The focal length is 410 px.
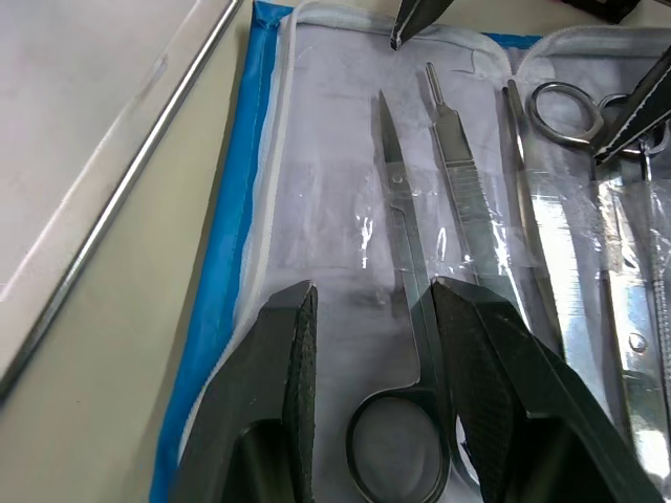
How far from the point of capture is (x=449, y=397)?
0.094 metres

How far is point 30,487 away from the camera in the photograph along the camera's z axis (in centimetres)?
8.9

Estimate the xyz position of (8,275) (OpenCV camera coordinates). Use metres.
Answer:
(-0.093, 0.007, 0.114)

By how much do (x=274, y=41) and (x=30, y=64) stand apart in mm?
93

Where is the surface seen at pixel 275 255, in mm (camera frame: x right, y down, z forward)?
(-16, 1, 110)

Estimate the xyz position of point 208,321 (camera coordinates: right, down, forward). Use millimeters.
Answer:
(-32, 18, 102)

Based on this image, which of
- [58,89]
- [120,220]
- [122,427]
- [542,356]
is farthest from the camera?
[58,89]

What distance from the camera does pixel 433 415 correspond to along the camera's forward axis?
0.307ft

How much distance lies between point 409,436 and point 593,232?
7.8cm

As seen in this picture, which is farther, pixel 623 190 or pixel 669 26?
pixel 669 26

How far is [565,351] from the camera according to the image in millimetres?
101

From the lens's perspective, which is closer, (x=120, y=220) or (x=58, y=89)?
(x=120, y=220)

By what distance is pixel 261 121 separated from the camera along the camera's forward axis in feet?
0.424

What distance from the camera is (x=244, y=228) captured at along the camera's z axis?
0.114 metres

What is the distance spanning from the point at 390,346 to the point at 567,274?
0.174ft

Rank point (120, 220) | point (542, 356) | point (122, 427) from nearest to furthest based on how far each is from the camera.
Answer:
point (542, 356)
point (122, 427)
point (120, 220)

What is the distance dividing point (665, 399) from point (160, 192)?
145mm

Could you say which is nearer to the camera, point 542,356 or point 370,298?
point 542,356

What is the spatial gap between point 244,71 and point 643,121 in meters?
0.124

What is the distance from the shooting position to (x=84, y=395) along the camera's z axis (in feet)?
0.320

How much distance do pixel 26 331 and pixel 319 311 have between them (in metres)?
0.075

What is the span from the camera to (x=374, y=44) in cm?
14.6

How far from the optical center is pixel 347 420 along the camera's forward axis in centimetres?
9.4
